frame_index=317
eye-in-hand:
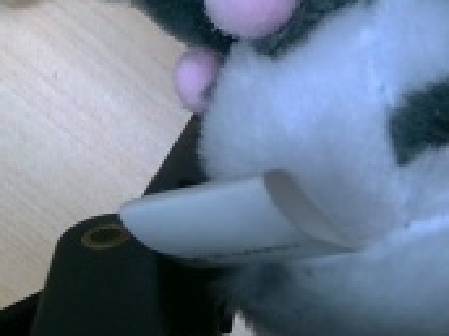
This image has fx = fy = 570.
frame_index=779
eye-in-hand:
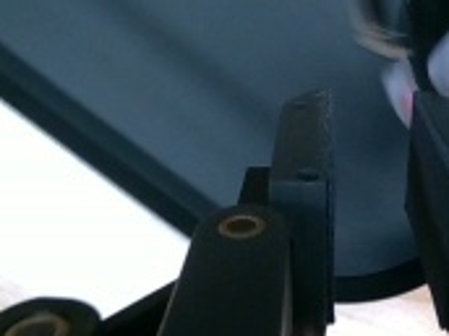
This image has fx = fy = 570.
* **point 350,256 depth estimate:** 9.8 in.
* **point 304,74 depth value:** 9.5 in.
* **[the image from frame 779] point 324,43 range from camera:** 9.4 in.
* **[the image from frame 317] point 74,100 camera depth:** 8.4 in.
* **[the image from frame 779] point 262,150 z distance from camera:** 9.7 in.
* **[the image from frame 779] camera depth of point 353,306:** 9.9 in.
